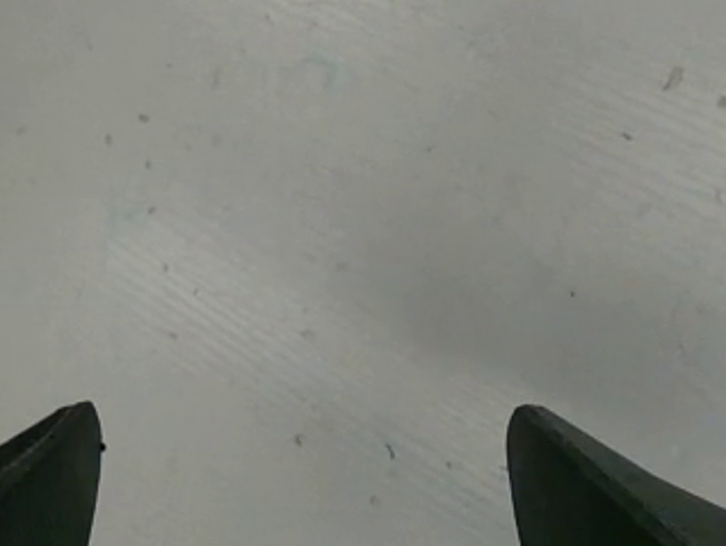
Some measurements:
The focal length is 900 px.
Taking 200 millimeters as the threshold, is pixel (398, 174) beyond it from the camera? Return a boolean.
true

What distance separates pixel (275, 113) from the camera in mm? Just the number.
296

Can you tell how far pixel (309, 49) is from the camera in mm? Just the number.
292

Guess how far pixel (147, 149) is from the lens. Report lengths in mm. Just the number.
309

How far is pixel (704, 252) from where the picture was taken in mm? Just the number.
263

